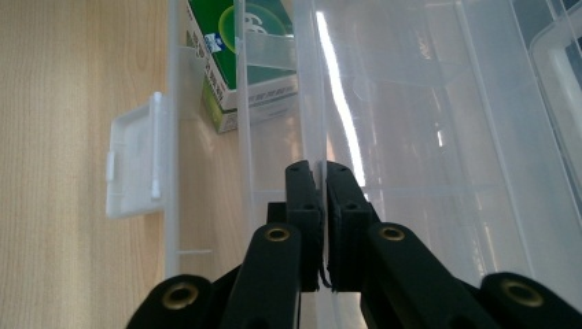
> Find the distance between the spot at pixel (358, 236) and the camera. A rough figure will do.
8 cm
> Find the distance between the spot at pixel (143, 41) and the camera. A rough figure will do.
28 cm
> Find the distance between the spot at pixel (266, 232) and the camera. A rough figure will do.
7 cm
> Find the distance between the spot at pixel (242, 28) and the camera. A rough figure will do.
22 cm
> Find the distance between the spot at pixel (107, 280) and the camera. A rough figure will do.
22 cm
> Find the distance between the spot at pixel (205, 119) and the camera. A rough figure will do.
28 cm
